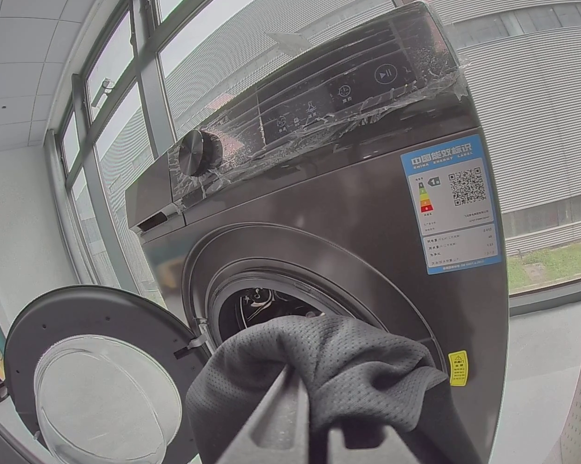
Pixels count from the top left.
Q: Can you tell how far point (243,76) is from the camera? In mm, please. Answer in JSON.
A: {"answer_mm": 1065}
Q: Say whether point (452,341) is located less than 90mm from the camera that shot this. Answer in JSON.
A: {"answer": false}
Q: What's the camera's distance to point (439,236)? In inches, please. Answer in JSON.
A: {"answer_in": 7.2}
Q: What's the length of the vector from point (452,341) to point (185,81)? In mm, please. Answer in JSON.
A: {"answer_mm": 1704}
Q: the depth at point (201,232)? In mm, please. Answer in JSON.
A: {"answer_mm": 344}
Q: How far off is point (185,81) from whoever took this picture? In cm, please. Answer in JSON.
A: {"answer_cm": 128.2}
